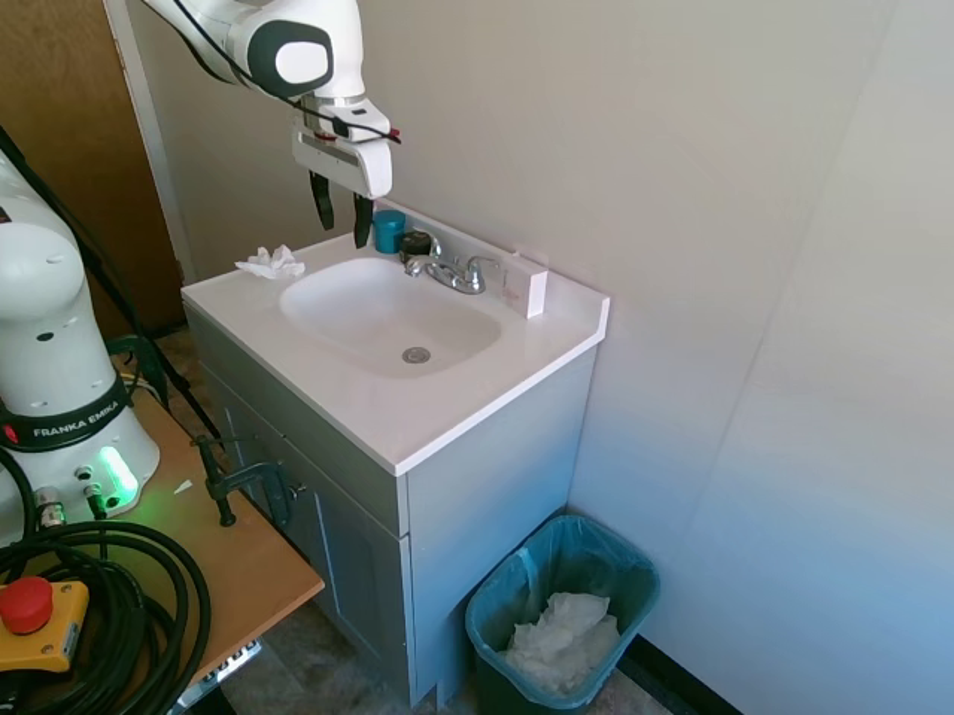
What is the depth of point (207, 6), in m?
0.706
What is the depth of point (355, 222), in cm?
87.4
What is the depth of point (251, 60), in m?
0.670
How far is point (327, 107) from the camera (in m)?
0.768
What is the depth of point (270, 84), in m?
0.690
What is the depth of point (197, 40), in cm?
71.6
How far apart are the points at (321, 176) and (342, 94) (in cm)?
15.7
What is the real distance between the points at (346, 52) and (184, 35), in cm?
19.6
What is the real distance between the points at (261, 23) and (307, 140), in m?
0.215
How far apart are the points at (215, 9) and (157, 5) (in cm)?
6.5
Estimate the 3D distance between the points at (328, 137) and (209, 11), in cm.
19.4
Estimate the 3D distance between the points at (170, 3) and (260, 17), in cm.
10.9
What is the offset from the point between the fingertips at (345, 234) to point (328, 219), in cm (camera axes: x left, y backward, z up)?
3.0, -1.3, 2.7
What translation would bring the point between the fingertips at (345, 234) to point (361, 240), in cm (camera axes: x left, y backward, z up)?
-3.3, 3.3, -1.6
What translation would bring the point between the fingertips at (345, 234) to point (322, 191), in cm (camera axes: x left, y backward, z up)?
3.1, 1.9, 6.4
